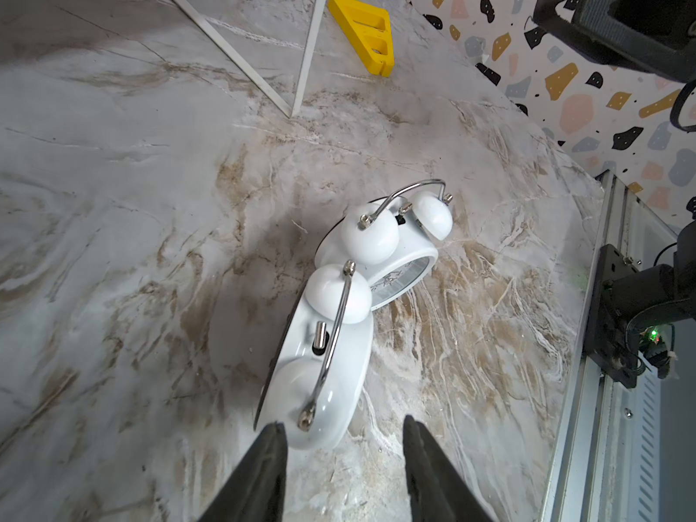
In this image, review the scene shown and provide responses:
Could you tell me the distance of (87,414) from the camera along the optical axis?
0.534 ft

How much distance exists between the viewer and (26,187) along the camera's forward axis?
0.652 ft

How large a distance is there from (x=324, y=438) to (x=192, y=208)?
0.634ft

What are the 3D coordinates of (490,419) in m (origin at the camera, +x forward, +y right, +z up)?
(0.258, 0.128, -0.133)

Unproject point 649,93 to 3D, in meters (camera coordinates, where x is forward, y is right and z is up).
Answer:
(0.478, 0.480, 0.250)

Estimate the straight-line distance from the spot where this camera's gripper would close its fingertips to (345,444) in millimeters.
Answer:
132

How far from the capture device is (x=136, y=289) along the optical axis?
198mm

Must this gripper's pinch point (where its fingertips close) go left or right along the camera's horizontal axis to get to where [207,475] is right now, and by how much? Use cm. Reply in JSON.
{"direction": "left", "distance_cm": 8.4}

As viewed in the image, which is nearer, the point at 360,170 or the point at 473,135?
the point at 360,170

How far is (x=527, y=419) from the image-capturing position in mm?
272

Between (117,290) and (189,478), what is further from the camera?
(117,290)

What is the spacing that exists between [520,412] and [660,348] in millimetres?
282

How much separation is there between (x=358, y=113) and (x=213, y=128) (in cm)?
16.9

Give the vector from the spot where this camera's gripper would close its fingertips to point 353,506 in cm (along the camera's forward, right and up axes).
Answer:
(9.8, 0.4, -10.1)

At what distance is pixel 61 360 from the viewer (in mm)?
169

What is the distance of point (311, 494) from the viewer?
0.186 meters

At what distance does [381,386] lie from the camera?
232 mm

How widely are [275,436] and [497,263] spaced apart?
12.96 inches

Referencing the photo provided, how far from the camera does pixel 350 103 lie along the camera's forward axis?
1.191ft

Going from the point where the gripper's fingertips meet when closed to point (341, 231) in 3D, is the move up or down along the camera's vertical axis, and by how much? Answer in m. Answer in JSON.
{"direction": "up", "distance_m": 0.070}

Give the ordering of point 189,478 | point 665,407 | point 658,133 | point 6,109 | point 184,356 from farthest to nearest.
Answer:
point 658,133 → point 665,407 → point 6,109 → point 184,356 → point 189,478

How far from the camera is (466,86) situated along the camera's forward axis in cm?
49.0

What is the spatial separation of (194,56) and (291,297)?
10.00 inches

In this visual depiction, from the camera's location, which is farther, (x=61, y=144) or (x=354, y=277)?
(x=61, y=144)

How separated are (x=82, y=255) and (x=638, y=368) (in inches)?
21.67

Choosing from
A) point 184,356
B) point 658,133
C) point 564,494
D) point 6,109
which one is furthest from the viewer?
point 658,133

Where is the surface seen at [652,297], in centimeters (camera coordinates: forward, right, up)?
(33.8, 35.2, -3.9)
